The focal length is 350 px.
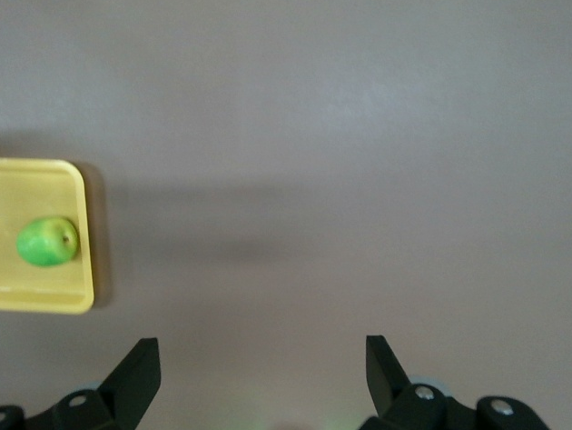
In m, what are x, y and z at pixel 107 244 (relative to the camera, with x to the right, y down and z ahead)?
(-0.313, 0.051, 0.613)

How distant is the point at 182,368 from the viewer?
2.161ft

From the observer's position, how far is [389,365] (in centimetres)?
12.0

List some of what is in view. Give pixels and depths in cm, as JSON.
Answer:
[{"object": "tray", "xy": [40, 295], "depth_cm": 63.0}]

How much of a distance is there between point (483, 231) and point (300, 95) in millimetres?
367

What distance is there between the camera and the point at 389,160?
55.3 centimetres

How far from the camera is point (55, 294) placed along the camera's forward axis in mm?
632

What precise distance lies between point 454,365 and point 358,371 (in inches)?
6.73

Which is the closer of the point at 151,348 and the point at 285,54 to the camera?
the point at 151,348

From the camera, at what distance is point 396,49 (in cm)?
51.8

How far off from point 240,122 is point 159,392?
0.531m

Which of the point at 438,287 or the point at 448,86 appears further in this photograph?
the point at 438,287

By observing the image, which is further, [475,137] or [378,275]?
[378,275]

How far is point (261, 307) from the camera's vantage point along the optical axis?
0.621 meters

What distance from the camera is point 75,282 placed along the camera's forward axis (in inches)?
24.66

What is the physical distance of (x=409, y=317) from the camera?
1.994 feet

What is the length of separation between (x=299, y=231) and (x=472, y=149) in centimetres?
30.1

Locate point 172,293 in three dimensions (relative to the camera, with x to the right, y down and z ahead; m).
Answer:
(-0.202, 0.139, 0.626)
